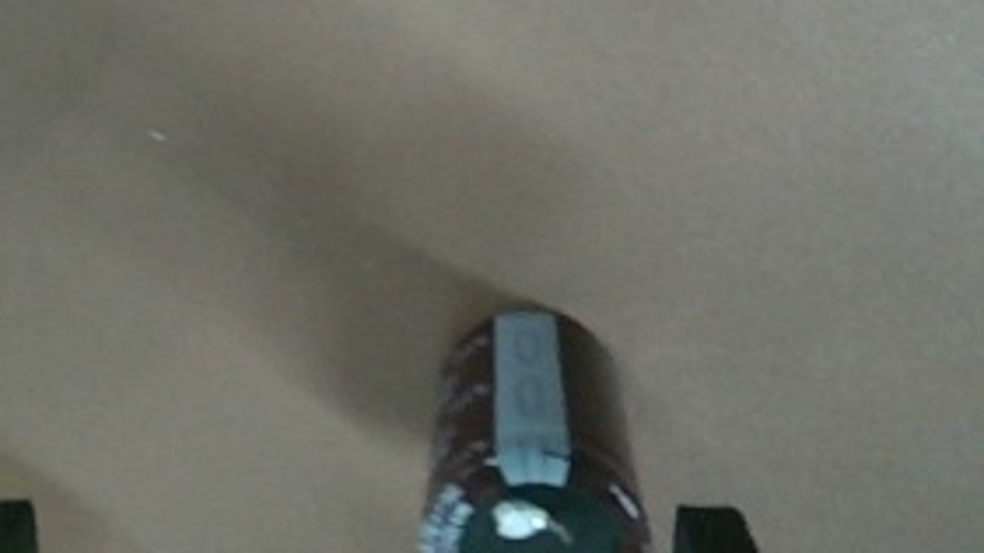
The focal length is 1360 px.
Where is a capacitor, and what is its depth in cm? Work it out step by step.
Pixel: (534, 530)
Endpoints: (432, 479), (632, 479)
Size in pixels = 632 - 432 = 200 px
Actual size ≈ 2.4 cm
Distance from the camera = focal length * actual size / size in pixels = 1360 * 2.4 / 200 = 16.3 cm
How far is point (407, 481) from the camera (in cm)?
21.7
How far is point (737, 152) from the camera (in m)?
0.20
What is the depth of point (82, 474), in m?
0.22
